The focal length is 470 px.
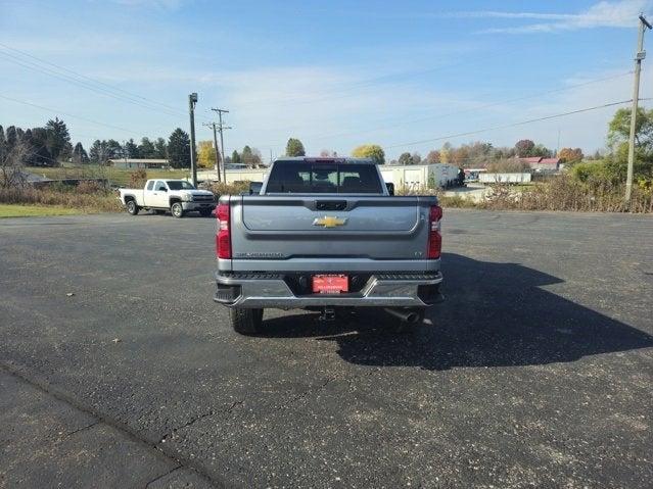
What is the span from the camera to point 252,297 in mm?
4145

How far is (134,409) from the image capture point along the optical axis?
141 inches

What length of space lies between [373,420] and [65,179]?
74674mm

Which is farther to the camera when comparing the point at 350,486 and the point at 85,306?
the point at 85,306

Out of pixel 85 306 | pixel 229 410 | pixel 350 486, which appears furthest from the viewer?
pixel 85 306

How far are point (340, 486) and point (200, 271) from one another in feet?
22.9

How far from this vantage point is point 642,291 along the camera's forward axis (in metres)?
7.27

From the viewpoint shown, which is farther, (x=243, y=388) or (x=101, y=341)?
(x=101, y=341)

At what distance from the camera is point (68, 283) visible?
8.14 meters

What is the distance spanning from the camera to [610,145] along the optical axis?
31.9m

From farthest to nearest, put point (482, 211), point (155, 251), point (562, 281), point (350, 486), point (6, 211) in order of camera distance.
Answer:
point (6, 211) > point (482, 211) > point (155, 251) > point (562, 281) > point (350, 486)

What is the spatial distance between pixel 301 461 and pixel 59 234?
16.0 meters

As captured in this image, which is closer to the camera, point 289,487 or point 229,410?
point 289,487

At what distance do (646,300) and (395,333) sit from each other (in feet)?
13.5

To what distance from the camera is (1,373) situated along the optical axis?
4.27 metres

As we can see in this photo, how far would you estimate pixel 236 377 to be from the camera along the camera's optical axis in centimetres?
418

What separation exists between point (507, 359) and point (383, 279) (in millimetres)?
1553

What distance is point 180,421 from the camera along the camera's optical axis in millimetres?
3407

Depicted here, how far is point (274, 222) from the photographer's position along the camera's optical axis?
4.14 m

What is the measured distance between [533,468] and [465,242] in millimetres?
10630

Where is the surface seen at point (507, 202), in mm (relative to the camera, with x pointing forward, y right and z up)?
(26551, 10302, 2386)

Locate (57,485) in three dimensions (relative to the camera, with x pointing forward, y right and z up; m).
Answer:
(2.68, -1.54, -1.39)

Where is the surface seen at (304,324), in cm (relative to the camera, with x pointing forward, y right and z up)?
(564, -27, -96)
